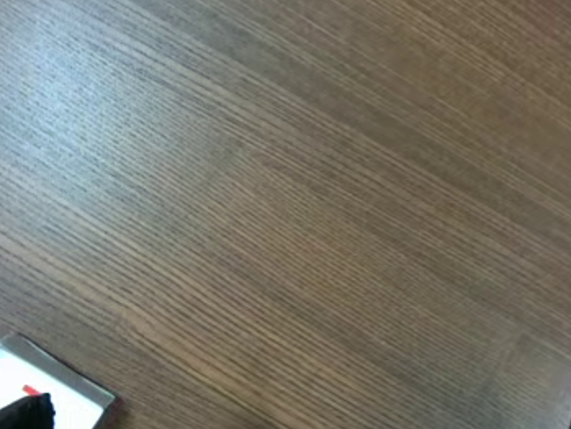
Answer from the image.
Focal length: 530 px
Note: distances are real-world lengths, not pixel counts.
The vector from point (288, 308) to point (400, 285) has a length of 5.4 cm.
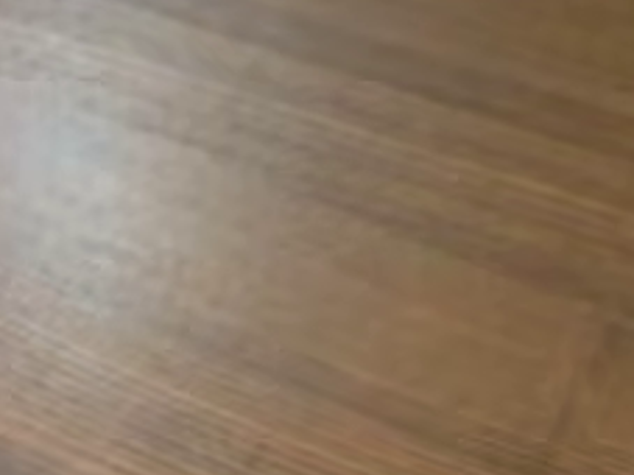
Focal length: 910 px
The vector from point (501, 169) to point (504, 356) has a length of 5.4 cm.
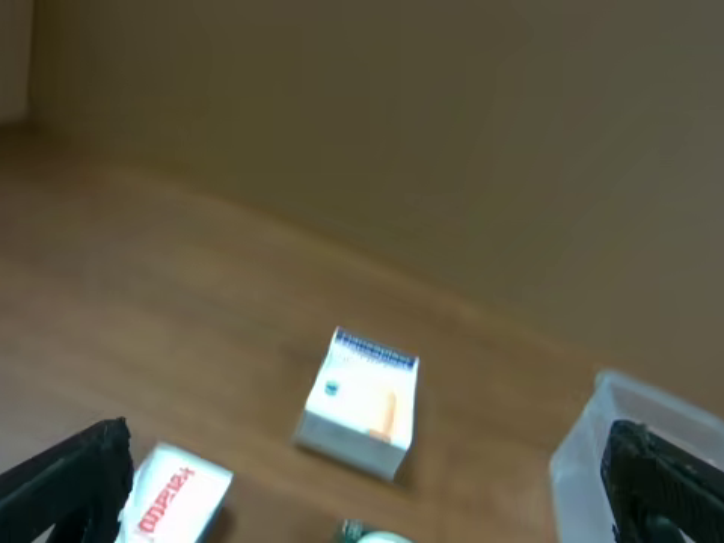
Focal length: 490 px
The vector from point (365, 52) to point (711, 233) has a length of 45.5 cm.
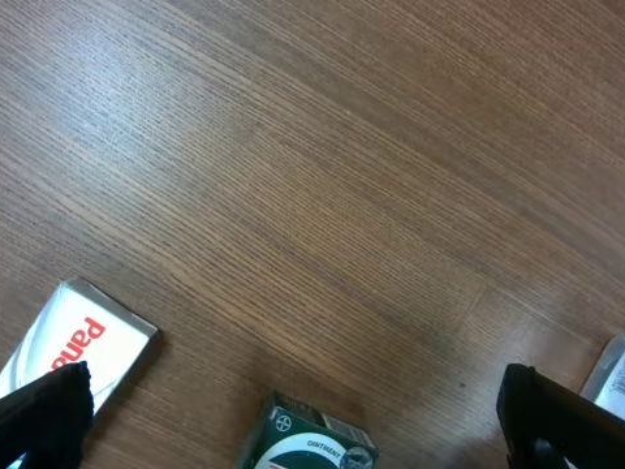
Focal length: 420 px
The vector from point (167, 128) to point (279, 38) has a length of 7.9 cm.
